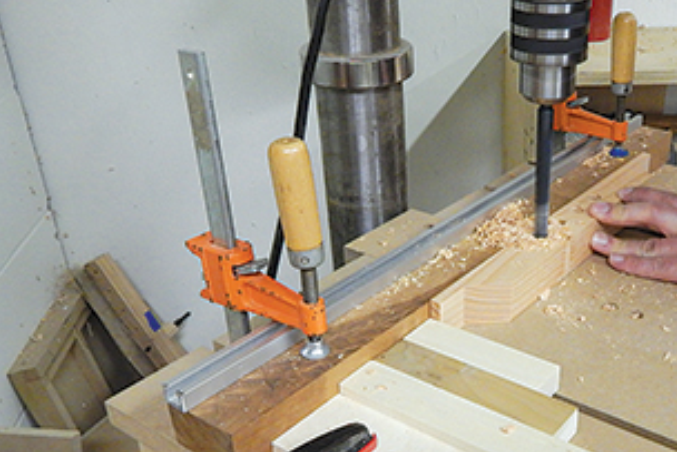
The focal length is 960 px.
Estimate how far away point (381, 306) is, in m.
0.863
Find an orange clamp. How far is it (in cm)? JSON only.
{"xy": [252, 288], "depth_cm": 76.7}
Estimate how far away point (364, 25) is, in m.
1.018
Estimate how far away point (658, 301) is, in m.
0.928
